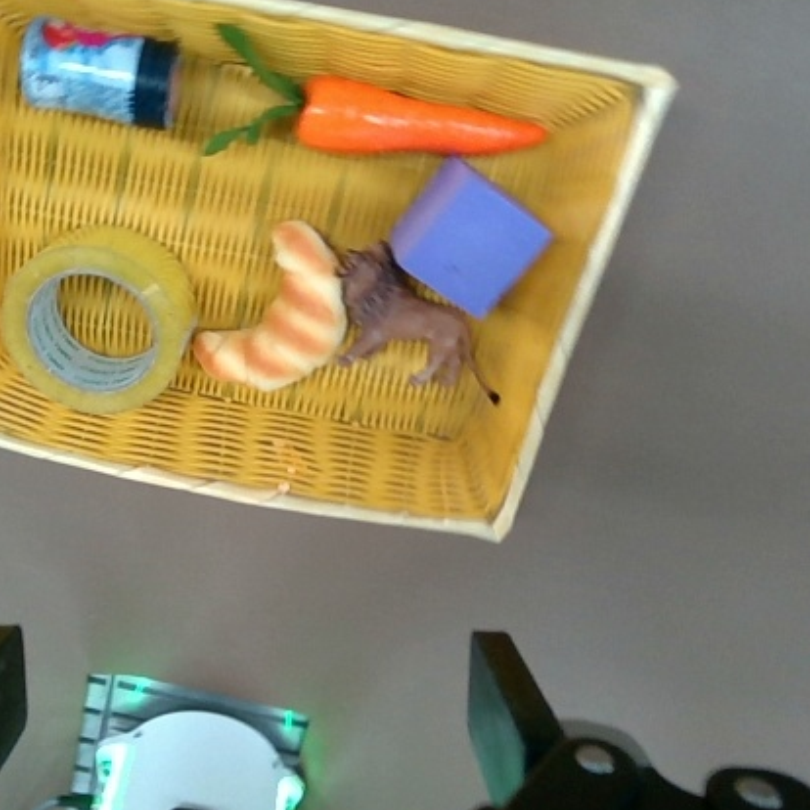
the yellow basket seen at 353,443 lateral side relative to the gripper:
right
Fingers up or down in cam image for the tape seen at 100,384:
up
TCP to the yellow basket along tool axis:
354mm
the tape seen at 100,384 side relative to gripper (left/right):
left
